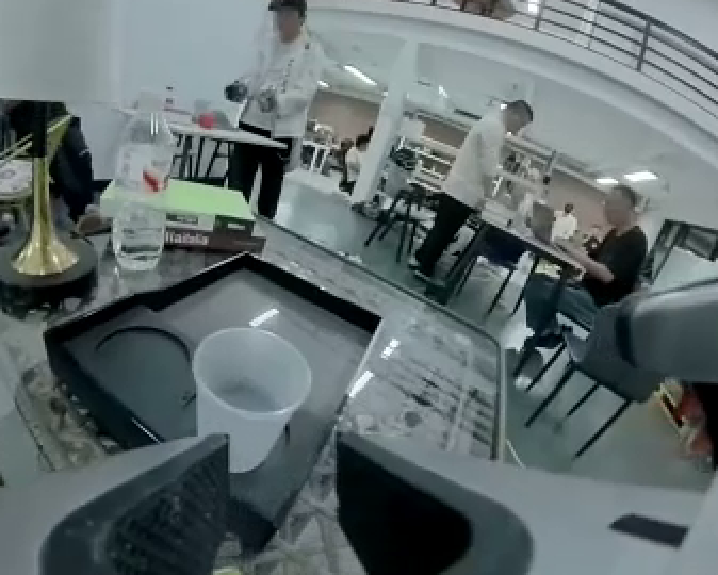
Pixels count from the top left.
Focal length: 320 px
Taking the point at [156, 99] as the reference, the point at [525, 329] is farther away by 95.8 inches.
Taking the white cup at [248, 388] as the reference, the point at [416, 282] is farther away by 98.5 inches.
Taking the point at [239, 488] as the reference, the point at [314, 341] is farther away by 8.1 inches.
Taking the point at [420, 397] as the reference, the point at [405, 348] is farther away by 3.2 inches.
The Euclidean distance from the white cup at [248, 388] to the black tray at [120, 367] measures 4.4 inches.
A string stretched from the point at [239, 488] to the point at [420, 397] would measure 10.0 inches.
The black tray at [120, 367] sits 7.9 inches from the camera.
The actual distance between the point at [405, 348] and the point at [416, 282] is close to 89.8 inches.
